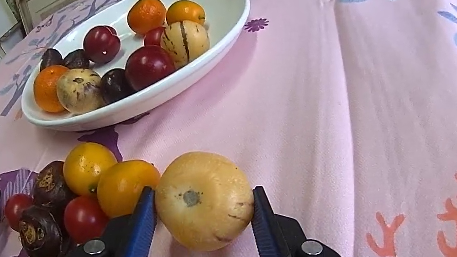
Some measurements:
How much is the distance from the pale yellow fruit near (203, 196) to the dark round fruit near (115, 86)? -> 0.141 m
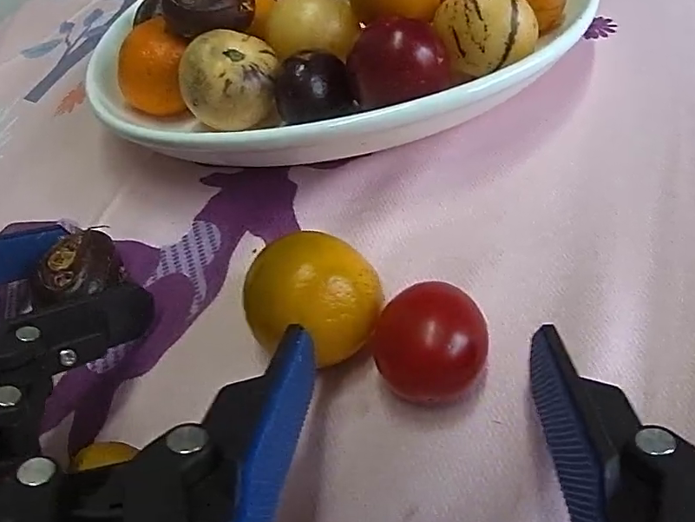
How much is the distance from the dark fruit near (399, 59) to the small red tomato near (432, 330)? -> 0.097 m
